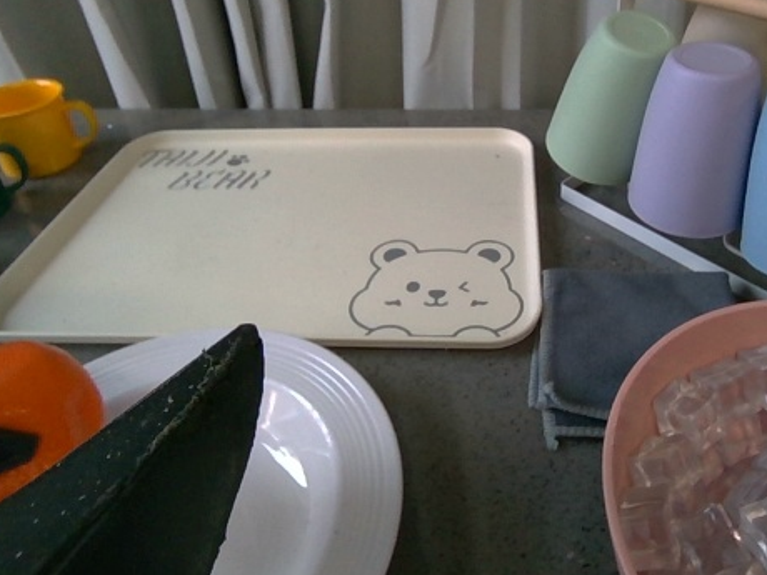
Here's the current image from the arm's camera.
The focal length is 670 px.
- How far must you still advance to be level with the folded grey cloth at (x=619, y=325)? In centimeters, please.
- 23.5 cm
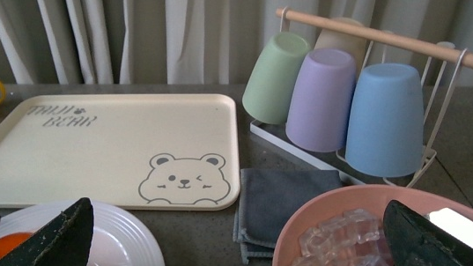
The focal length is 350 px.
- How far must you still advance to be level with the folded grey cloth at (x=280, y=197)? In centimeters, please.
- 23.7 cm
